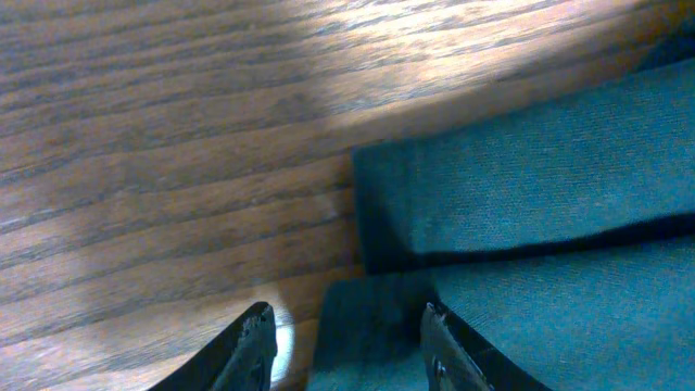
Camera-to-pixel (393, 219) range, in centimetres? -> roughly 10.2 cm
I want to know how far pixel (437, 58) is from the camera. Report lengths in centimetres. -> roughly 11.3 cm
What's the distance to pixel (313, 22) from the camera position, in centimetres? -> roughly 10.4 cm
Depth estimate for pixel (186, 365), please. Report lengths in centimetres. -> roughly 6.2 cm
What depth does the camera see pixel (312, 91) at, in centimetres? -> roughly 10.6 cm
